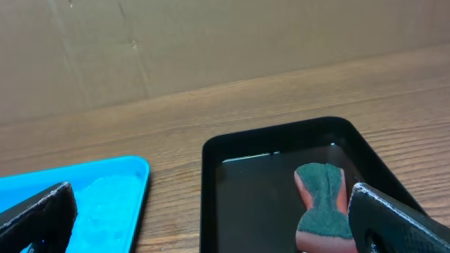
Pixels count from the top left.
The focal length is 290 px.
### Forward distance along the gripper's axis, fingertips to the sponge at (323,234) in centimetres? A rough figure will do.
~10 cm

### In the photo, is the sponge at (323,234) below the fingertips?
yes

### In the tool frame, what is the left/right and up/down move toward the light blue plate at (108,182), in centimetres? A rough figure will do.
left: 14 cm / down: 21 cm

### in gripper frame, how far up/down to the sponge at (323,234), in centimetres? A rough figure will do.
down: 14 cm

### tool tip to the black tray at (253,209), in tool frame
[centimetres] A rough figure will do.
right: 4 cm / down: 17 cm / forward: 16 cm

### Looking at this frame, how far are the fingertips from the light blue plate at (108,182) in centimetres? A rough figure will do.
~35 cm

